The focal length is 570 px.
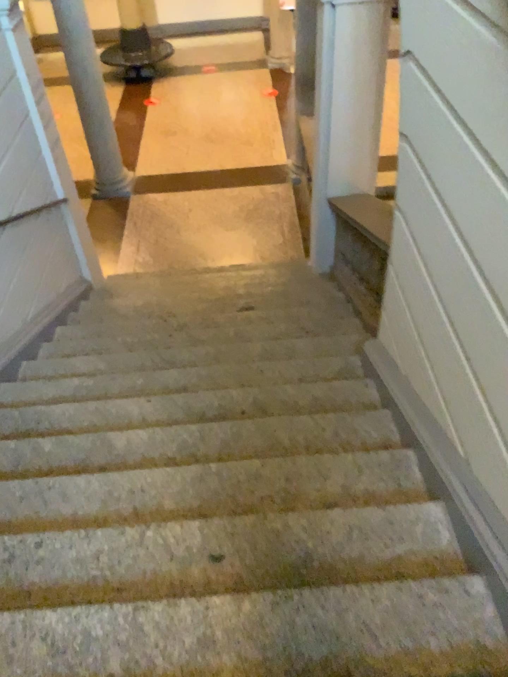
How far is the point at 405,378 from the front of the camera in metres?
2.71

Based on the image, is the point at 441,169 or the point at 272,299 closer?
the point at 441,169

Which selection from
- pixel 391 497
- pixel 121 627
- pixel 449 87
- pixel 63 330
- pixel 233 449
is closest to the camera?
pixel 121 627

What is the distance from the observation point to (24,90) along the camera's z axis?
13.0ft

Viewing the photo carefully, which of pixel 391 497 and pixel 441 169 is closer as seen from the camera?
pixel 441 169

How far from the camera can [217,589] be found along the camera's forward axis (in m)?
1.85

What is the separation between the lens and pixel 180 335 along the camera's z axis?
13.5ft

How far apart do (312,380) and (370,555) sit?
1.44m

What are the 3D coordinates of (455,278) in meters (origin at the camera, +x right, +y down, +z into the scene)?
(0.70, -0.19, 1.97)

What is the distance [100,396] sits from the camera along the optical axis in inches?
128

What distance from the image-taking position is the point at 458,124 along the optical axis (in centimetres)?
182

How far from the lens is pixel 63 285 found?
460 centimetres

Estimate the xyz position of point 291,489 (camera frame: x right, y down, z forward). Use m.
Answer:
(0.15, 0.64, 2.29)

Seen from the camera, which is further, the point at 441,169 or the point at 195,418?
the point at 195,418

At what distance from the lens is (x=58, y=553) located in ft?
6.55

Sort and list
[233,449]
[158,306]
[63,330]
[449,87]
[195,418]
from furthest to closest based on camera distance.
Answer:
[158,306]
[63,330]
[195,418]
[233,449]
[449,87]

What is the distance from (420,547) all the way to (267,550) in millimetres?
520

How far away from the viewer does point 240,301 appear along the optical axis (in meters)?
4.86

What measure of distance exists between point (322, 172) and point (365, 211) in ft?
2.78

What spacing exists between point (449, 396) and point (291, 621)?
0.97 meters

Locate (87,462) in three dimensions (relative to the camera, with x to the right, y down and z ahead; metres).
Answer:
(-0.75, 0.60, 2.59)

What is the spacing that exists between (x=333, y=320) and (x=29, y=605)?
295cm

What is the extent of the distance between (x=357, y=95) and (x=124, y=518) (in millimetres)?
3537
